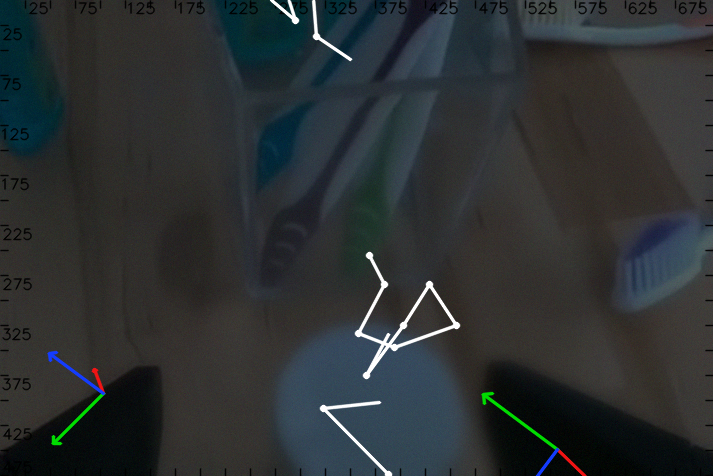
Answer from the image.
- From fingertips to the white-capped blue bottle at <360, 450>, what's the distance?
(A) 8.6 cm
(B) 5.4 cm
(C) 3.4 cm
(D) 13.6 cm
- (C)
